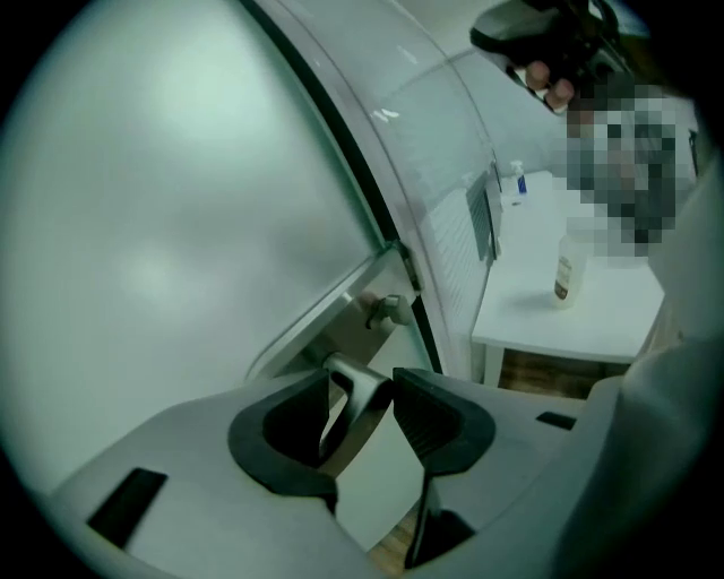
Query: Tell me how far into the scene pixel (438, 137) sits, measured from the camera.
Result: 0.271 metres
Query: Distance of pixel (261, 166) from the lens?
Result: 0.095 metres
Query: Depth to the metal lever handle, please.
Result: 0.093 metres
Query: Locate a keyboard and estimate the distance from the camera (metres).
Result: No keyboard in view, so I can't say.
